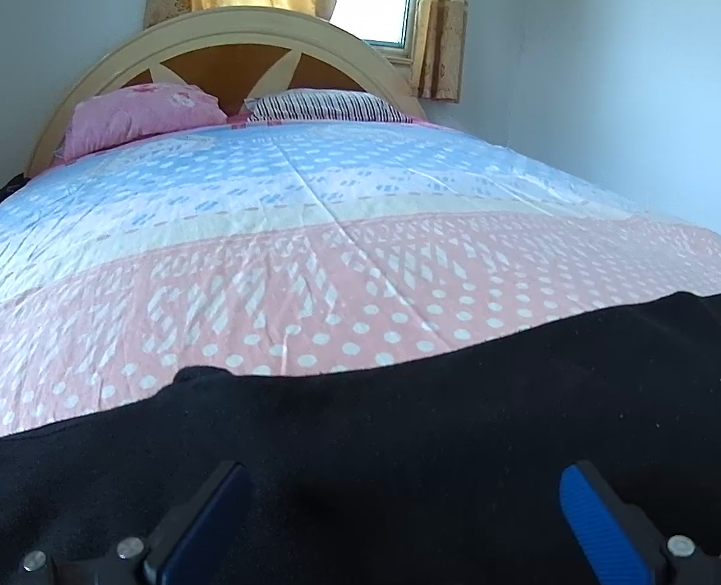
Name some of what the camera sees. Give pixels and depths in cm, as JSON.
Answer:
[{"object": "bed", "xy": [351, 251], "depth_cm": 31.8}, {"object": "pants", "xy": [415, 443], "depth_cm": 13.7}]

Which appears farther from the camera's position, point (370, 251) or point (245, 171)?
point (245, 171)

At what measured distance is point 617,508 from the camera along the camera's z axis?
2.70 inches

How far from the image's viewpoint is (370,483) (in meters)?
0.122

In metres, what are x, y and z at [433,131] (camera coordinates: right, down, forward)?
(0.236, -0.570, 1.264)

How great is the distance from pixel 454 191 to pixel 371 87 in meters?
1.488

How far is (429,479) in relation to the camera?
0.124 meters

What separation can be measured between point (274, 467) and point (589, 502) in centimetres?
10.3

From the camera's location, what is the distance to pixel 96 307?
24.1 centimetres

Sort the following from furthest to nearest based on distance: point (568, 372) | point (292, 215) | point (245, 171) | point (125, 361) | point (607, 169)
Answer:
point (607, 169) → point (245, 171) → point (292, 215) → point (125, 361) → point (568, 372)

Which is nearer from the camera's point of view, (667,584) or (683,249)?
(667,584)

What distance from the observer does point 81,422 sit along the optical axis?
0.137 metres

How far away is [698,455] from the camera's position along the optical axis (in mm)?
122

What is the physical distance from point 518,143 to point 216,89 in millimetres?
1692

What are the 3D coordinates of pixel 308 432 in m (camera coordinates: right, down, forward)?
(-0.020, 0.051, 0.137)

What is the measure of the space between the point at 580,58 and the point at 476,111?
0.698m

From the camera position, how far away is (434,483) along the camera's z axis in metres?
0.123

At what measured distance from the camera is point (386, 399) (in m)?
0.155
